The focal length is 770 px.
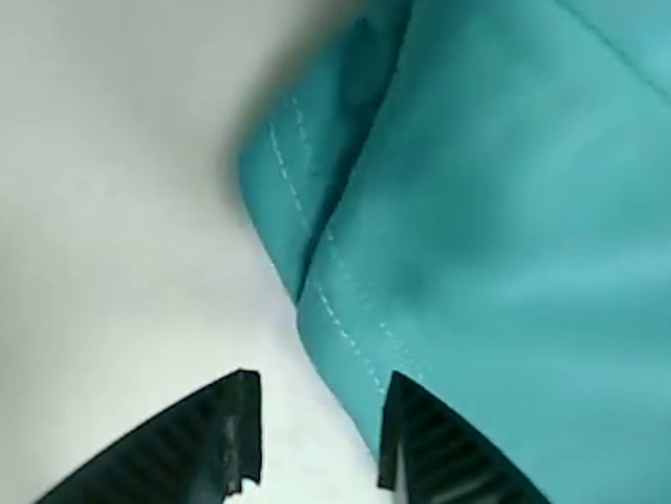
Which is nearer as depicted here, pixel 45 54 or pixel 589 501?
pixel 45 54

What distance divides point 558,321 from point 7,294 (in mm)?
101

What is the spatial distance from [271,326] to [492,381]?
0.04 m

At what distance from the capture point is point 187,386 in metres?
0.15

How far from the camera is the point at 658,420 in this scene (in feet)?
0.50

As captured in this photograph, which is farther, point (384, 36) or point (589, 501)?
point (589, 501)

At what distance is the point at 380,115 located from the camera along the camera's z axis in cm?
12.9

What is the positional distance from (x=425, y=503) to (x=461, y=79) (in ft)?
0.22

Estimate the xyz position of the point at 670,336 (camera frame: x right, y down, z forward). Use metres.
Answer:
(0.062, 0.016, 0.146)

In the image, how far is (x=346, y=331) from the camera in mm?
142

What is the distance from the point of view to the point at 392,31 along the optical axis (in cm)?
12.5

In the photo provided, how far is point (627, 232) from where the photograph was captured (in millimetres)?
138

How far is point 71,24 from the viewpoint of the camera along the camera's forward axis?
12.1 centimetres

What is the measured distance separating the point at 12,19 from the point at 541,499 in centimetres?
10.4

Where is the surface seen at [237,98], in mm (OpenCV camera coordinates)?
(-16, -25, 126)

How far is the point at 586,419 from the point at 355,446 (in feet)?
0.15

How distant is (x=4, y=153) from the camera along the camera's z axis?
0.422 ft

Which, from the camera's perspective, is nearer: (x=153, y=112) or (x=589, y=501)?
(x=153, y=112)

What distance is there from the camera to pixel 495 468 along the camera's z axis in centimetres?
10.2

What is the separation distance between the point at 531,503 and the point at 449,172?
0.189ft

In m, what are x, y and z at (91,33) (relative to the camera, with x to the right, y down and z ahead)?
(-0.038, -0.034, 0.122)
